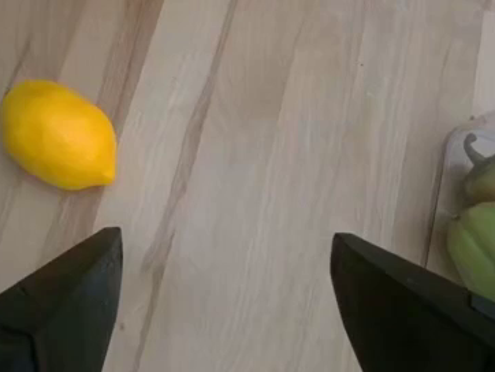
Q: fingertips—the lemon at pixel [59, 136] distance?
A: Approximately 13.8 cm.
